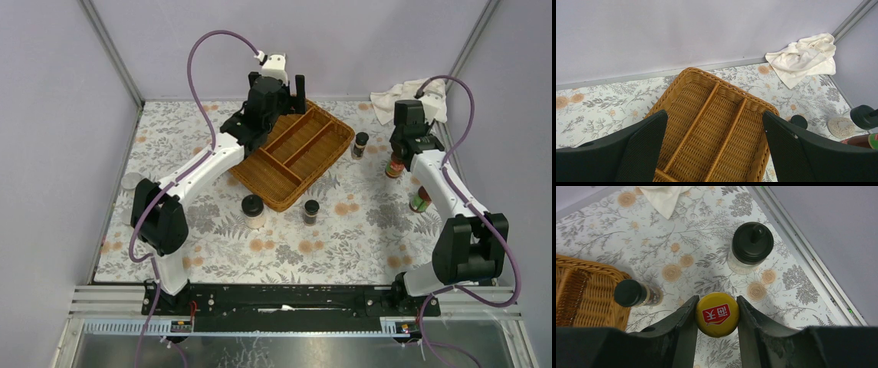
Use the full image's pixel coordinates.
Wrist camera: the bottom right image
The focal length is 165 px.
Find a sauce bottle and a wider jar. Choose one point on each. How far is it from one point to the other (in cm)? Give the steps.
Sauce bottle: at (717, 315), depth ~ 11.6 cm
Wider jar: at (752, 243), depth ~ 24.0 cm
Offset across the image ~ 9.3 cm
Depth offset = 24.0 - 11.6 = 12.4 cm
Straight-line distance = sqrt(offset across the image**2 + depth offset**2) = sqrt(9.3**2 + 12.4**2) = 15.5 cm
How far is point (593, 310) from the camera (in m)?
0.324
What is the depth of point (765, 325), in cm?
7.9
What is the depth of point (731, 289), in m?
0.343
